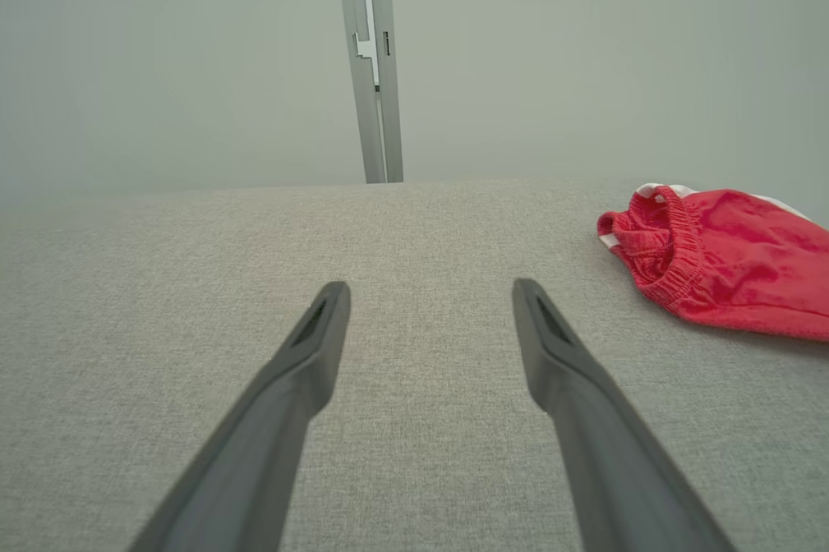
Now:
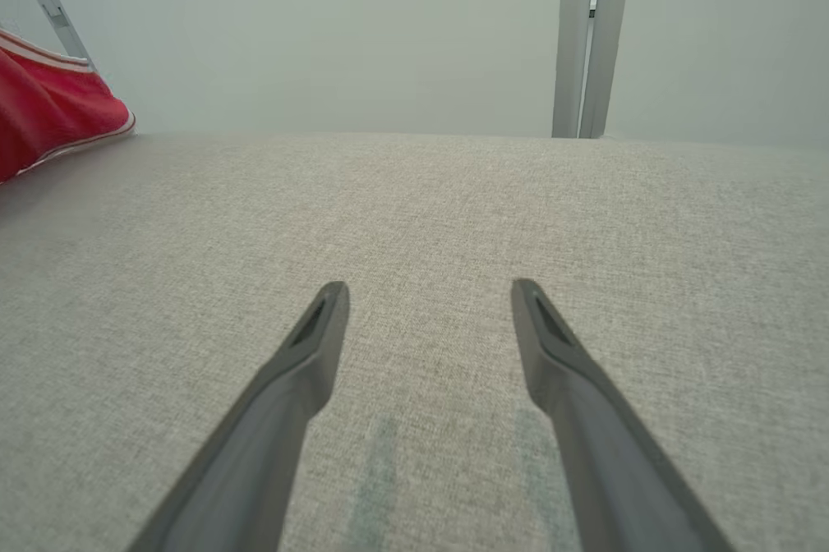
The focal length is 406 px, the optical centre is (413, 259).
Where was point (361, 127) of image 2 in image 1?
[206, 187]
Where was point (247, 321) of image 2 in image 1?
[141, 302]
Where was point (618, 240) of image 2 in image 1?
[368, 231]
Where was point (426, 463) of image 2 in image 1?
[259, 336]
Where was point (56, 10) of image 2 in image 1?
out of view
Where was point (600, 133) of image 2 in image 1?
[400, 179]
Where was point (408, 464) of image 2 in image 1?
[250, 338]
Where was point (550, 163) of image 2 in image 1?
[339, 197]
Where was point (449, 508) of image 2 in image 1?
[271, 348]
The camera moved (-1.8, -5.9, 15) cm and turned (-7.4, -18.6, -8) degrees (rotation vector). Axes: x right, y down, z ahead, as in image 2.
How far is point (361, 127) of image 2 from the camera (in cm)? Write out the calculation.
Match in image 1: (206, 187)
Lens distortion: small
Without the rotation = (206, 187) rotated by (7.4, 18.6, 8) degrees = (363, 123)
Parallax in y = 123 - 127 = -4 px, too small to triangulate
Depth by eye ≈ 71.2 cm
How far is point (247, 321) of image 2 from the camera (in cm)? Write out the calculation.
Match in image 1: (141, 302)
Lens distortion: small
Without the rotation = (141, 302) rotated by (7.4, 18.6, 8) degrees = (303, 222)
Parallax in y = 222 - 321 = -99 px
Pixels from centre = 222 - 259 = -37 px
Depth = (focal length × move down - pixels from centre × move ahead) / parallax = (406 × (-5.9) - (-37) × 15) / (-99) = (-2395.4 - (-555)) / (-99) = -1840.4 / (-99) = 18.6 cm
